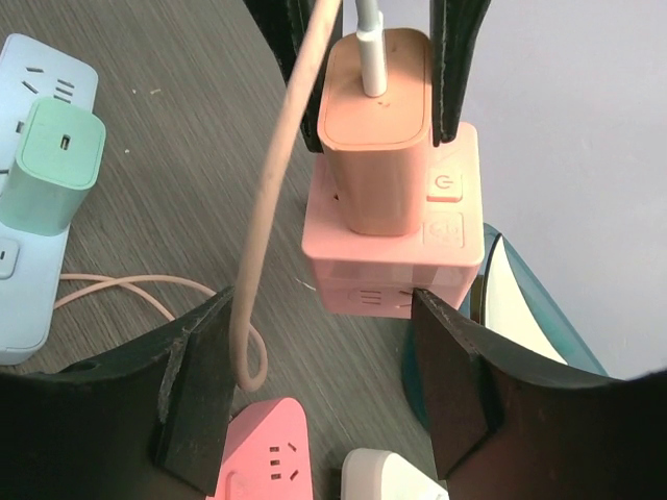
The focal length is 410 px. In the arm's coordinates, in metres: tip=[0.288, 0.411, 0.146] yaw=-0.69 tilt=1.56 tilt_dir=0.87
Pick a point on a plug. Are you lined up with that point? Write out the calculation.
Plug: at (54, 172)
Going straight down, the gripper lands at: (327, 298)
Gap right in the picture: about -0.095 m
Gap up in the picture: about 0.040 m
Picture right, in the arm's axes = (cos(yaw), sin(yaw)) = (cos(-0.69), sin(-0.69)) = (0.771, -0.637)
Picture up, in the arm's axes = (-sin(yaw), cos(yaw)) = (0.637, 0.771)
Move = gap right * picture right + gap up * picture up = -0.095 * (0.771, -0.637) + 0.040 * (0.637, 0.771) = (-0.048, 0.091) m
New position = tip + move = (0.288, 0.411) + (-0.048, 0.091) = (0.240, 0.502) m
Length of the move = sqrt((-0.048)^2 + 0.091^2) = 0.103 m
Lined up (within 0.02 m)? 0.103 >= 0.02, so no
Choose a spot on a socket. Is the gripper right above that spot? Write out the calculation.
Socket: at (35, 72)
Going straight down, the gripper lands at: (327, 298)
Gap right in the picture: about -0.129 m
Gap up in the picture: about 0.127 m
Picture right, in the arm's axes = (cos(yaw), sin(yaw)) = (cos(-0.69), sin(-0.69)) = (0.771, -0.637)
Picture up, in the arm's axes = (-sin(yaw), cos(yaw)) = (0.637, 0.771)
Move = gap right * picture right + gap up * picture up = -0.129 * (0.771, -0.637) + 0.127 * (0.637, 0.771) = (-0.019, 0.180) m
New position = tip + move = (0.288, 0.411) + (-0.019, 0.180) = (0.269, 0.591) m
Length of the move = sqrt((-0.019)^2 + 0.180^2) = 0.181 m
Lined up (within 0.02 m)? 0.181 >= 0.02, so no
